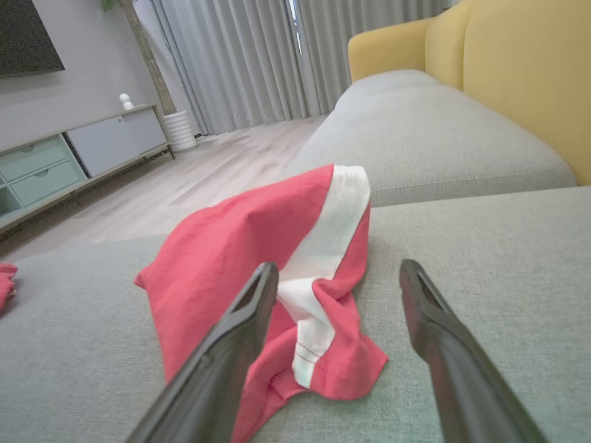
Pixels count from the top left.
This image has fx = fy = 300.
**Can you tell how far the point at x=453, y=423 is from the camera?**
5.8cm

**At what distance from the camera does the point at x=454, y=162 appear?**
49.8cm

**For this image, determine the depth of the point at x=317, y=256.**
22.4cm

**nearer the camera? the point at x=321, y=395 or the point at x=358, y=90**
the point at x=321, y=395

**I wonder if the point at x=82, y=37 is further away from the camera than the point at x=433, y=213. Answer yes or no.**
yes

**Using depth, how far is the point at x=433, y=213 from the point at x=321, y=395?**
23.8cm

